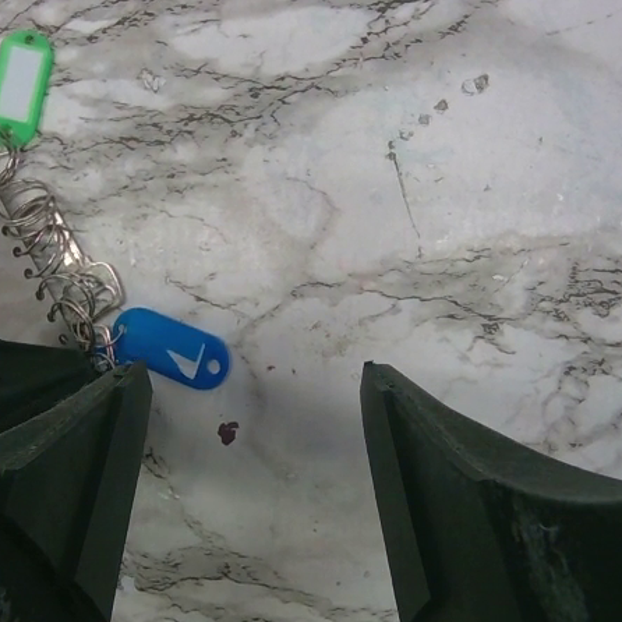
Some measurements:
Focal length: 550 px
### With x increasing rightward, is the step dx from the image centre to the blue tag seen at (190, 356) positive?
no

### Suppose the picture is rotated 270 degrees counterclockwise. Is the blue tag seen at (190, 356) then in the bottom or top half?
top

